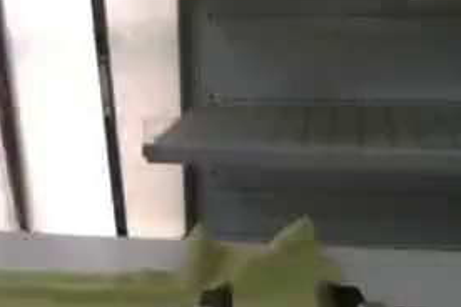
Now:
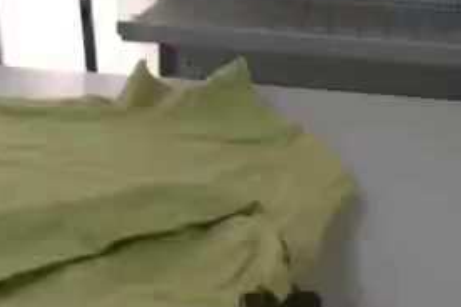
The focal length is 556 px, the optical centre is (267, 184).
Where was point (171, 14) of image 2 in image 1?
[196, 131]
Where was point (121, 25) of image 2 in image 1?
[146, 148]
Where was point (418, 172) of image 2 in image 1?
out of view
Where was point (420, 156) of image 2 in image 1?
out of view
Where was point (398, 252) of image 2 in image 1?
out of view
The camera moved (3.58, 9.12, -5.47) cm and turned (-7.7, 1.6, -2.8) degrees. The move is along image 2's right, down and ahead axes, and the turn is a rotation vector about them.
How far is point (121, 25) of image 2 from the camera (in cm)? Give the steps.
Match in image 1: (146, 148)
Lens distortion: small
Corrected for the turn = (146, 148) rotated by (7.7, -1.6, 2.8) degrees = (131, 65)
Parallax in y = 65 − 25 = 40 px
Pixels from centre = 65 − 184 = -119 px
Depth = (focal length × move down − pixels from centre × move ahead) / parallax = (556 × 9.12 − (-119) × (-5.47)) / 40 = (5070.72 − 650.93) / 40 = 4419.79 / 40 = 110.5 cm
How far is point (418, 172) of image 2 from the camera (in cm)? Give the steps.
Match in image 1: out of view, so can't triangulate
Depth ≈ 40.0 cm
